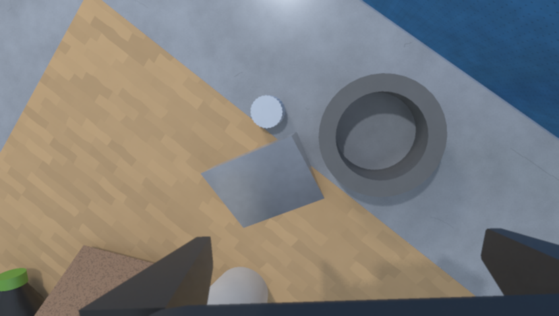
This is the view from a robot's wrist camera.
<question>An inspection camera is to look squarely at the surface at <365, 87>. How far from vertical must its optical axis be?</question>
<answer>0 deg.</answer>
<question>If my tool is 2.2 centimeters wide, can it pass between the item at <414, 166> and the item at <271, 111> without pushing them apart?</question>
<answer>Yes.</answer>
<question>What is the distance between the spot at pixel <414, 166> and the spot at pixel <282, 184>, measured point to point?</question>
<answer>12.3 centimeters.</answer>
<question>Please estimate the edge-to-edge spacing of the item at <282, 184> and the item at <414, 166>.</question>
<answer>1.9 centimeters.</answer>
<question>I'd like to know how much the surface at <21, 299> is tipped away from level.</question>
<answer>67 deg.</answer>
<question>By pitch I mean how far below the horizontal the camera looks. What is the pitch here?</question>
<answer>77 deg.</answer>
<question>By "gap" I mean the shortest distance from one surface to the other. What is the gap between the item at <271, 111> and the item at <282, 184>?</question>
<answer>1.4 centimeters.</answer>
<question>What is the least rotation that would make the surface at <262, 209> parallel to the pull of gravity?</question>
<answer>60 deg.</answer>
